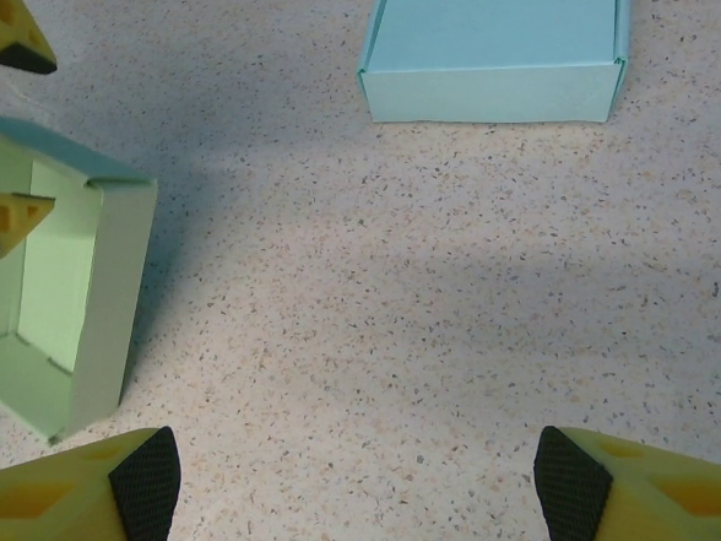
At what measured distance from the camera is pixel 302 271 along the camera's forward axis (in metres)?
0.301

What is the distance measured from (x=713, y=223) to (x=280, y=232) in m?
0.246

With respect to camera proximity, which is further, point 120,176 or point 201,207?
point 201,207

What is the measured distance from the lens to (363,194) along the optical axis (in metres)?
0.314

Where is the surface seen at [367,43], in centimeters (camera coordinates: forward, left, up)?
(31.2, -0.4, 14.7)

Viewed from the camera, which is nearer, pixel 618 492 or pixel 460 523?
pixel 618 492

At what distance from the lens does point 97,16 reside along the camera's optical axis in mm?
485

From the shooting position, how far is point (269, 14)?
16.42 inches

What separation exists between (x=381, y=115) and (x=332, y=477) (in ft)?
0.754

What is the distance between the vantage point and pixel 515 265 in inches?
10.61

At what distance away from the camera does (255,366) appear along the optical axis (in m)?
0.281

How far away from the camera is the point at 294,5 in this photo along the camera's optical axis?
413 millimetres

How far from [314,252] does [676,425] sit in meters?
0.210

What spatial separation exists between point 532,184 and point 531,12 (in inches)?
4.04

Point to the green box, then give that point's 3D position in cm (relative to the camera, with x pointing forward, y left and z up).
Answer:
[66, 293], at (29.4, 18.3, -1.5)

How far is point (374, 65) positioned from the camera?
0.301 meters

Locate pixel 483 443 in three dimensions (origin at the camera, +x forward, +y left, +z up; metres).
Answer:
(0.235, -0.060, -0.085)

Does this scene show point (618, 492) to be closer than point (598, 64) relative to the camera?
Yes
